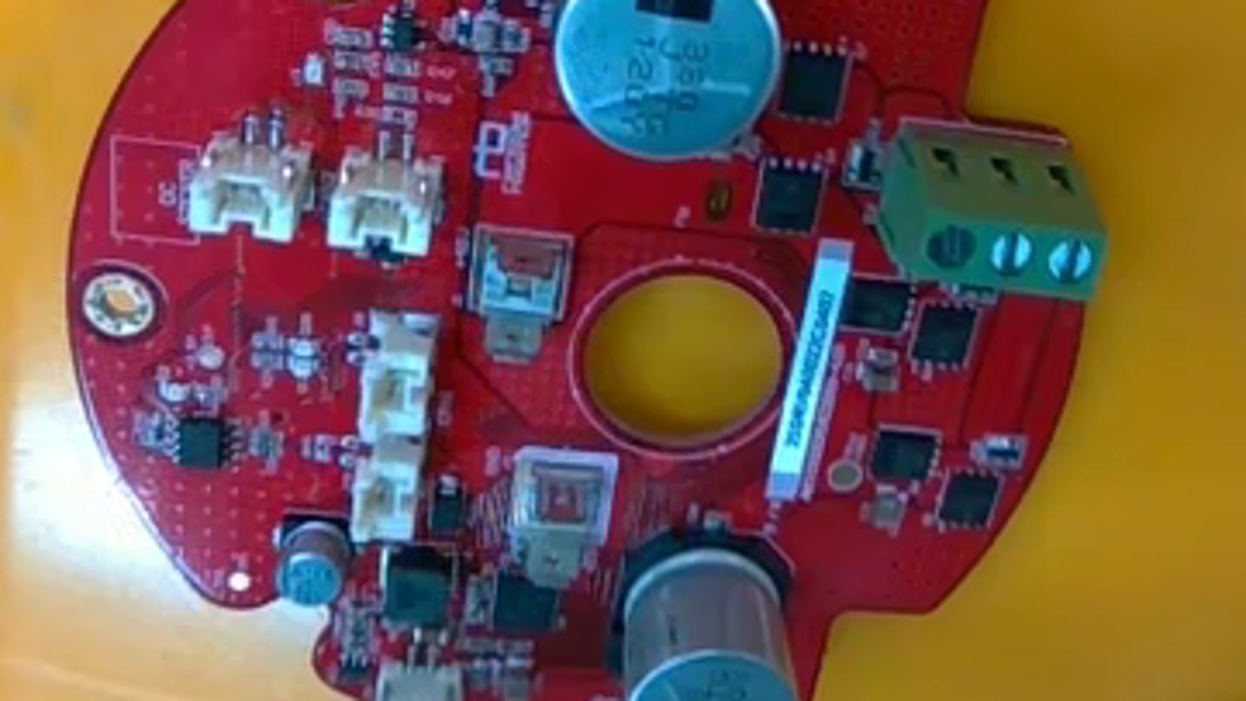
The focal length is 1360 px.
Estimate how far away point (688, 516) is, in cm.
13.3
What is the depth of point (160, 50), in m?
0.114
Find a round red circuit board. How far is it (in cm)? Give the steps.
Pixel: (578, 322)
Edges: (72, 233), (1071, 386)
Size in the image = √((1071 - 72)² + (386 - 233)²) = 1011 px
True size ≈ 9.3 cm
Depth = focal length × true size / size in the image = 1360 × 9.3 / 1011 = 12.5 cm
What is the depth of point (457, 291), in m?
0.123
